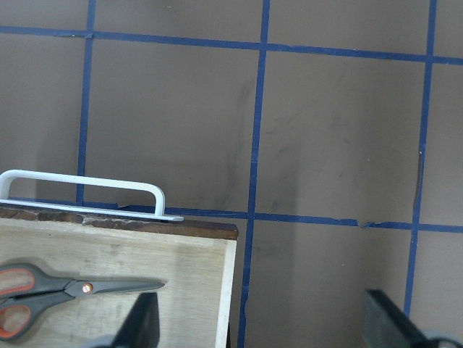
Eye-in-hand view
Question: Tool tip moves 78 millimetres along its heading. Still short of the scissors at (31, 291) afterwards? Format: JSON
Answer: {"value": true}

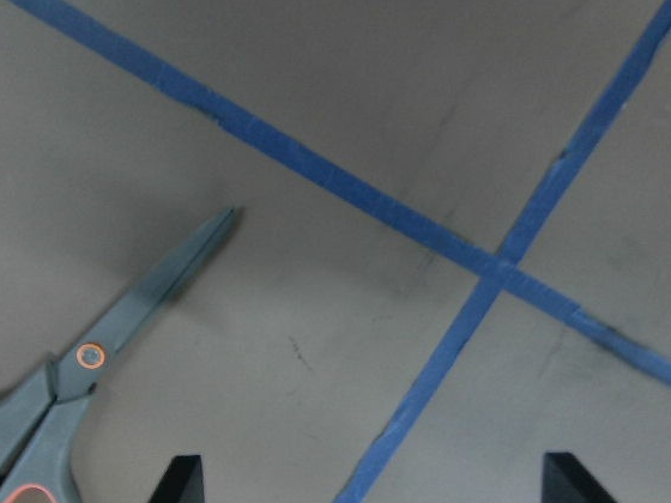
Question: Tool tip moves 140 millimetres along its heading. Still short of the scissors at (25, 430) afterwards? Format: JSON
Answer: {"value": false}

